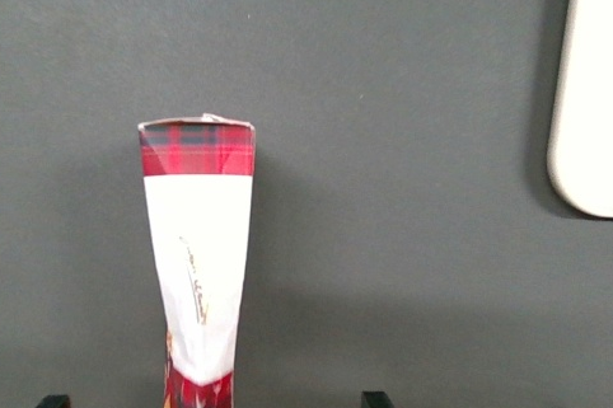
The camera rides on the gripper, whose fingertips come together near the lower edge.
Relative to the claw's center line in the wrist camera, how far up or down is the red cookie box near 197,312? Tell me briefly. Answer: The red cookie box near 197,312 is 1 in up.
Current distance from fingertips to the tray near 602,81? Tell me briefly. Answer: Something like 10 in.
